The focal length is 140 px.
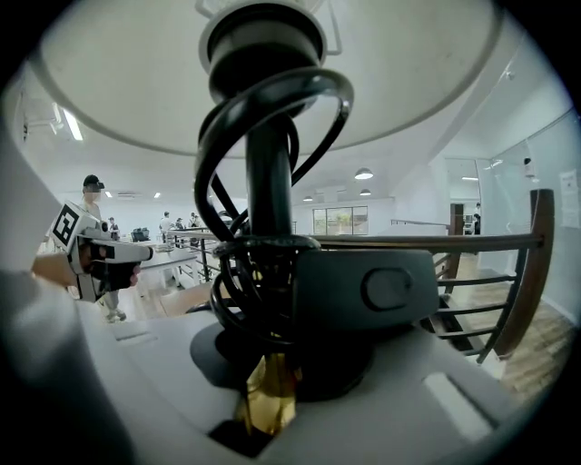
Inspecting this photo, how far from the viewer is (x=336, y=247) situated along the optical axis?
694 millimetres
